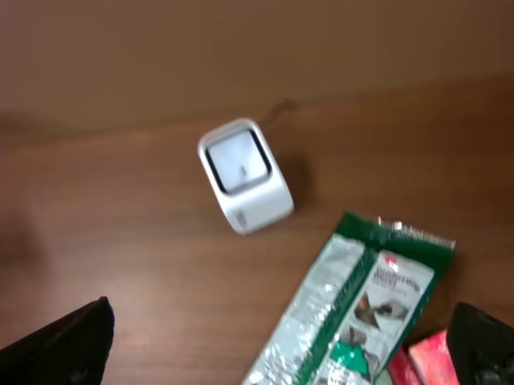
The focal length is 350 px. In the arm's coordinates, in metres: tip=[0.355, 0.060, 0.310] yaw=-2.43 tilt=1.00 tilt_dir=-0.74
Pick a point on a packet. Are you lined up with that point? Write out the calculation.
Packet: pixel (375, 273)
Going straight down, the gripper lands at: (338, 384)
Gap right in the picture ≈ 0.052 m
Gap up in the picture ≈ 0.107 m
Picture right, in the arm's axes = (cos(yaw), sin(yaw)) = (cos(-2.43), sin(-2.43)) = (-0.757, -0.653)
Picture up, in the arm's axes = (-sin(yaw), cos(yaw)) = (0.653, -0.757)
Move = gap right × picture right + gap up × picture up = 0.052 × (-0.757, -0.653) + 0.107 × (0.653, -0.757) = (0.031, -0.115) m
New position = tip + move = (0.355, 0.060) + (0.031, -0.115) = (0.386, -0.055) m
Length of the move = √(0.031² + (-0.115)²) = 0.119 m
Lined up (within 0.02 m)? 0.119 ≥ 0.02, so no
